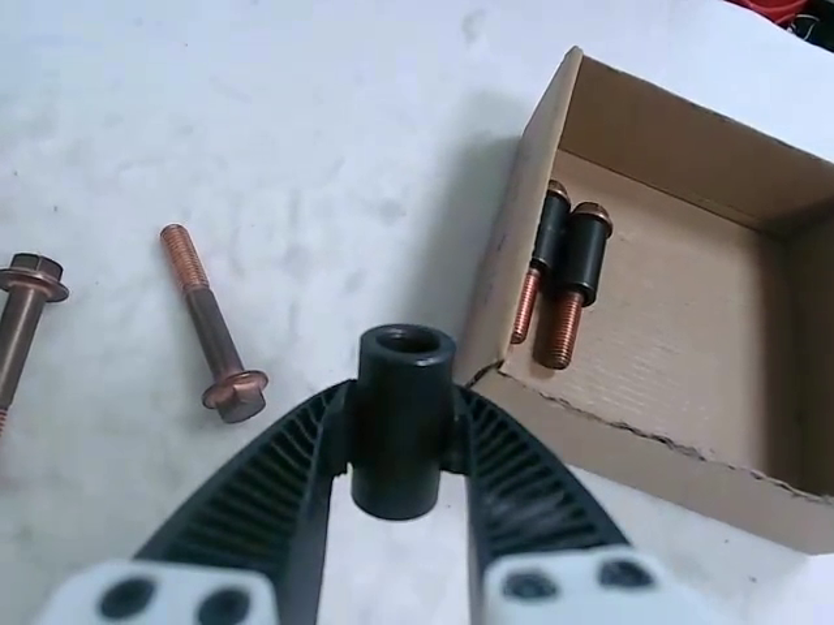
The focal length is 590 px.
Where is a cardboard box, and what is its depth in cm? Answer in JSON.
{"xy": [652, 124], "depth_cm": 25.8}
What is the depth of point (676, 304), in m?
0.265
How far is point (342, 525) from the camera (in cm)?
18.7
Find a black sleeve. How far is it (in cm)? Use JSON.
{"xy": [405, 436], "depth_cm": 11.7}
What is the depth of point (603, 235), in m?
0.244
